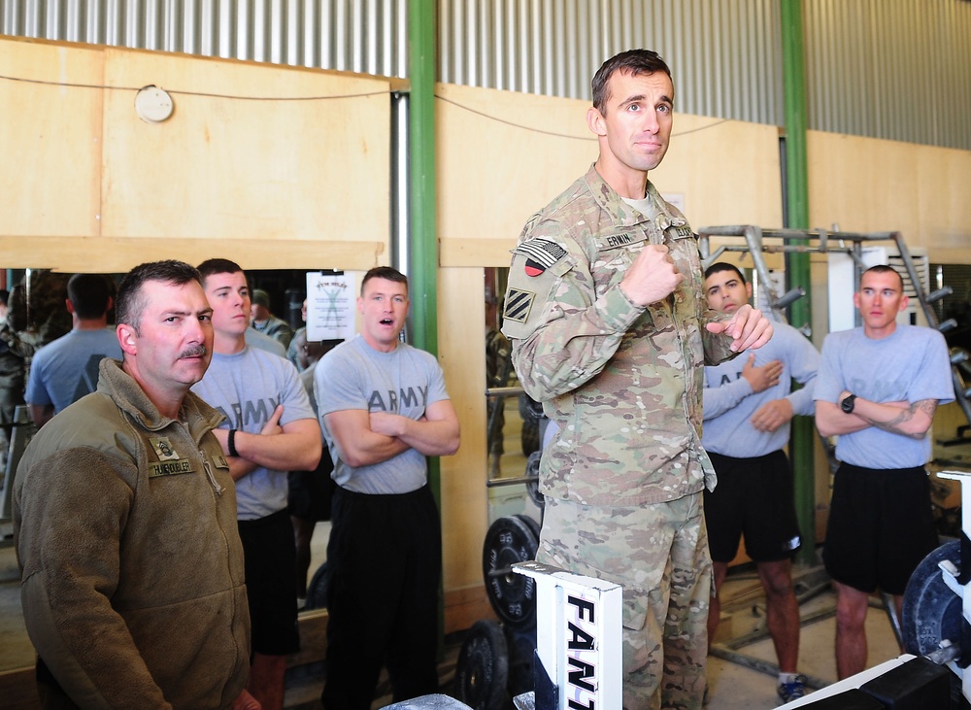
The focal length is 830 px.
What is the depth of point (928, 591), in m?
2.449
